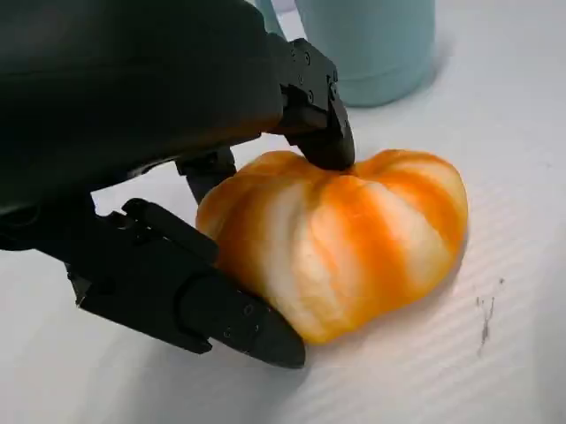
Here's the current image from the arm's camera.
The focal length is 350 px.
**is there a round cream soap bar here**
no

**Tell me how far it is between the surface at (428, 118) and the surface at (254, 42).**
5.5 inches

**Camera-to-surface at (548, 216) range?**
5.1 inches

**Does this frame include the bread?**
yes

